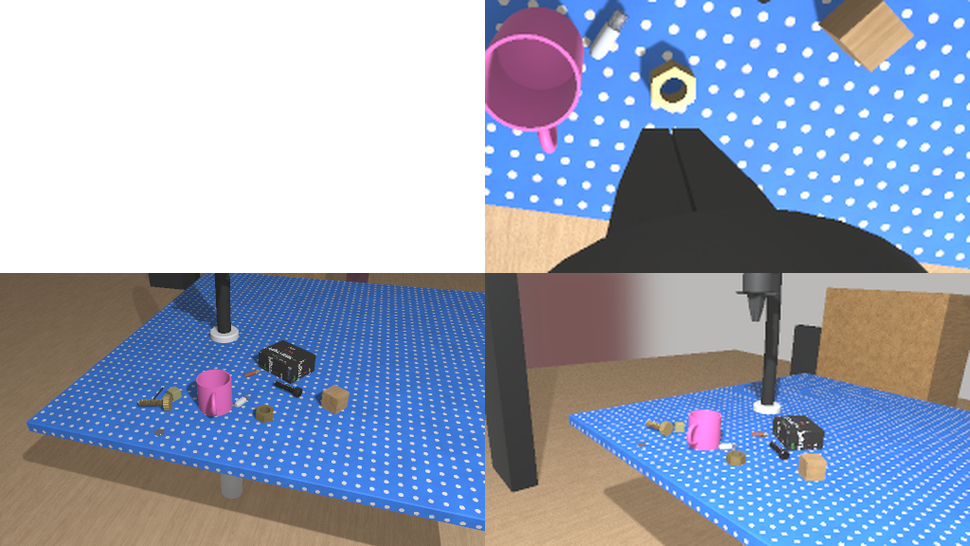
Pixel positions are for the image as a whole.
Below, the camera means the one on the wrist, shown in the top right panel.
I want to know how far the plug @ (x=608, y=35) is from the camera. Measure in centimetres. Roughly 40.3 cm.
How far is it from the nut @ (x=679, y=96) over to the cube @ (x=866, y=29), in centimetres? roughly 16.3 cm
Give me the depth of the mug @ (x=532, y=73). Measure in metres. The camera is 0.413 m from the mug @ (x=532, y=73).
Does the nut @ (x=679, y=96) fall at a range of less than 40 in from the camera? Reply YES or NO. YES.
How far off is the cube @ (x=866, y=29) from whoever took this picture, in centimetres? That's 42.5 cm.
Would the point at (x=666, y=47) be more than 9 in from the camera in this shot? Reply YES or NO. YES.
